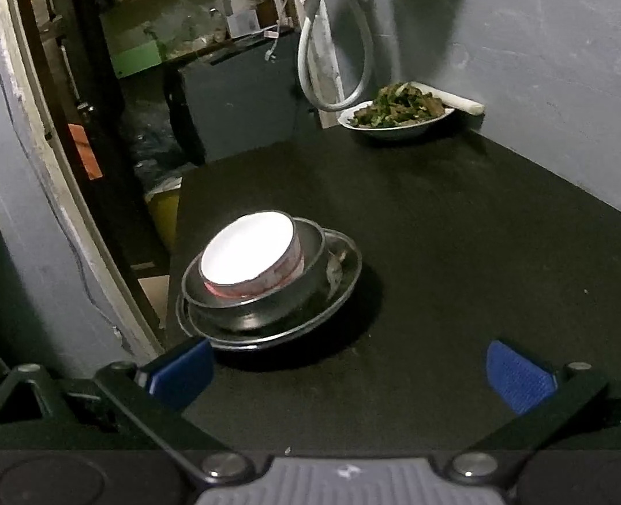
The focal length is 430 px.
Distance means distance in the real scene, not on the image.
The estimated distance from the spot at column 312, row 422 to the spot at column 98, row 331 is 1.111 m.
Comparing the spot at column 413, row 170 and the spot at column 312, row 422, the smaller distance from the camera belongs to the spot at column 312, row 422.
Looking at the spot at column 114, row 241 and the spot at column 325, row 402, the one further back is the spot at column 114, row 241.
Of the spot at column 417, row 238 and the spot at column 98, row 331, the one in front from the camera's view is the spot at column 417, row 238.
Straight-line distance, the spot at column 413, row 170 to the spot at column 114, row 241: 0.961 m.
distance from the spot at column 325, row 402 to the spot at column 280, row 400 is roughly 0.034 m
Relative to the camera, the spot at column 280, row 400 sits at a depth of 0.295 m.
